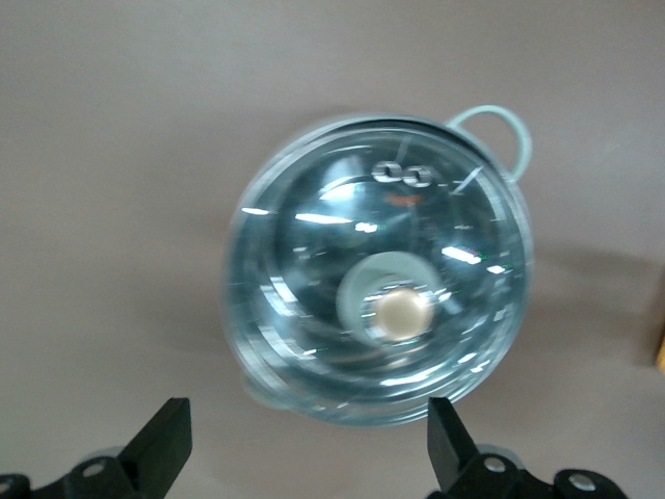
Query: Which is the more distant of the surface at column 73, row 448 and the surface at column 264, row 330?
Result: surface at column 73, row 448
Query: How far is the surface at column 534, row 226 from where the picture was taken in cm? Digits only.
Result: 45.5
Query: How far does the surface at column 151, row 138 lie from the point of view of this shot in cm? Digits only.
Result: 38.8
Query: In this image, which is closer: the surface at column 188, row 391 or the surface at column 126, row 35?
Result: surface at column 126, row 35
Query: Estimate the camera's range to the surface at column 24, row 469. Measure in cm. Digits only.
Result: 48.1
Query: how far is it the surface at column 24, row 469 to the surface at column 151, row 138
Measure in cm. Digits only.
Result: 42.9
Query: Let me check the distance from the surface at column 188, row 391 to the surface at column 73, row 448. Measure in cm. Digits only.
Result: 15.9
